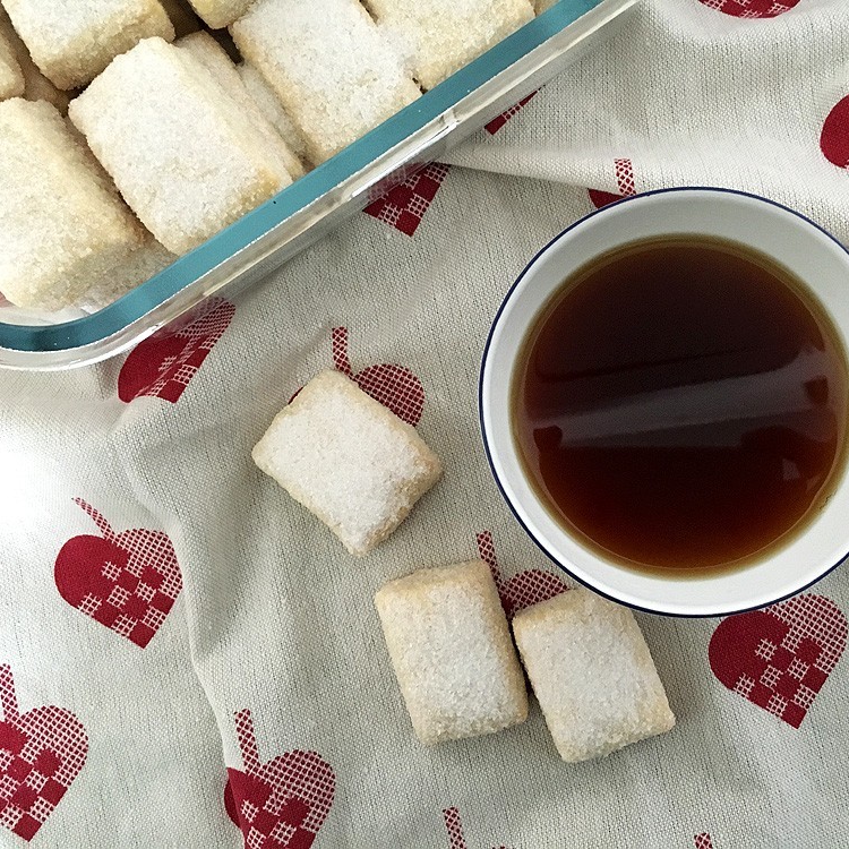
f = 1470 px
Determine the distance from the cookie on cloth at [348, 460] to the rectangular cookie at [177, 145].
3.6 inches.
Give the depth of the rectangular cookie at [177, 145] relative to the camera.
14.5 inches.
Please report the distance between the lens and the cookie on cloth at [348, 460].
15.4 inches.
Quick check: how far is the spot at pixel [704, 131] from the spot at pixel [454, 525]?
5.1 inches.
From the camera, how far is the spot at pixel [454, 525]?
15.9 inches.
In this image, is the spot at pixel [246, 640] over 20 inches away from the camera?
No.
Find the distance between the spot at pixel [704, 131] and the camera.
16.0 inches.
